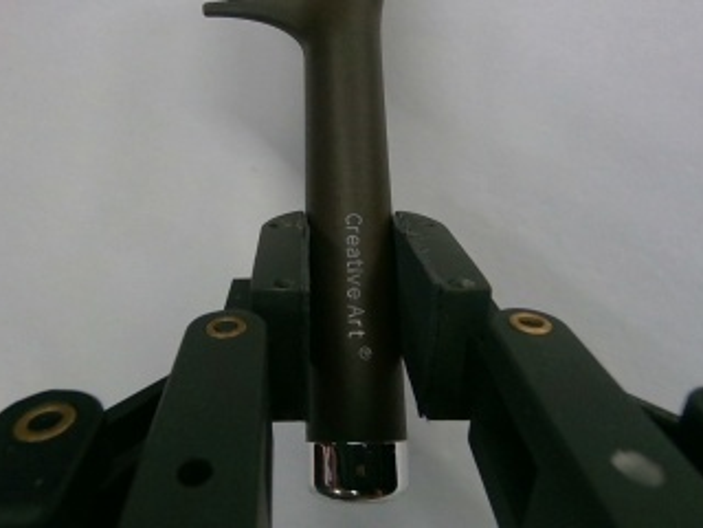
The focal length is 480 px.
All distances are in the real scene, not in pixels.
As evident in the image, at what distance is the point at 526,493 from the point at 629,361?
0.084m

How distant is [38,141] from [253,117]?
8.7cm

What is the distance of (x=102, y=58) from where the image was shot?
18.7 centimetres

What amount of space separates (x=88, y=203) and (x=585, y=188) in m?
0.165

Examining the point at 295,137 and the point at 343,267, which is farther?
the point at 295,137

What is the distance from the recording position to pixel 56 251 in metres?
0.158

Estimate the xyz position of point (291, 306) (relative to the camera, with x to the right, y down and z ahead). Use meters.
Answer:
(-0.009, 0.007, 0.072)

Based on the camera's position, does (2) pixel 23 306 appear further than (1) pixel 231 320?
Yes

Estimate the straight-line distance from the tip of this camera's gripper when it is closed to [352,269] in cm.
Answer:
2.5

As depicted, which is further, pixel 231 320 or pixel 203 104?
pixel 203 104

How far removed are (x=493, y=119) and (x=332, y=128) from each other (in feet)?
0.282

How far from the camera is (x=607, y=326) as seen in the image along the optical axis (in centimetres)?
13.4

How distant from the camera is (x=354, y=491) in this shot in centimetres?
7.7

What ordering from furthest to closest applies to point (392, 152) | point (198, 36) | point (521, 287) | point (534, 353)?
1. point (198, 36)
2. point (392, 152)
3. point (521, 287)
4. point (534, 353)

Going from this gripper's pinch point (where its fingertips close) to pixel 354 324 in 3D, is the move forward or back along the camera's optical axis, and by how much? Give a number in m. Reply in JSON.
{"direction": "back", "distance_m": 0.026}

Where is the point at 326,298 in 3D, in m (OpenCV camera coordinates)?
(-0.005, 0.006, 0.088)

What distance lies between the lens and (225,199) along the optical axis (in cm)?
15.9

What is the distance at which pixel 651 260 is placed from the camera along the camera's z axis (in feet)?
0.456

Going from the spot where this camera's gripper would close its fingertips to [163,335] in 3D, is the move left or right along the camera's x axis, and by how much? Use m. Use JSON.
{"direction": "left", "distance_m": 0.059}

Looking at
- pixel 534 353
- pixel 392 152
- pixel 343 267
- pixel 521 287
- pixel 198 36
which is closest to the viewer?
pixel 534 353

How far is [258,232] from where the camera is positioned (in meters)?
0.153

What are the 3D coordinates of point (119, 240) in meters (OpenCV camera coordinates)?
(-0.079, -0.008, 0.157)

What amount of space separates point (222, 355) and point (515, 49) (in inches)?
6.11

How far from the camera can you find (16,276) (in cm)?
15.6

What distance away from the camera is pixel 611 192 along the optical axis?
147 millimetres

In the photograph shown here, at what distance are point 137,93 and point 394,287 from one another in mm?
144

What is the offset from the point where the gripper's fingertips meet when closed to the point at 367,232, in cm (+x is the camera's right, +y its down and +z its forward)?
(0.3, -1.2, -2.3)
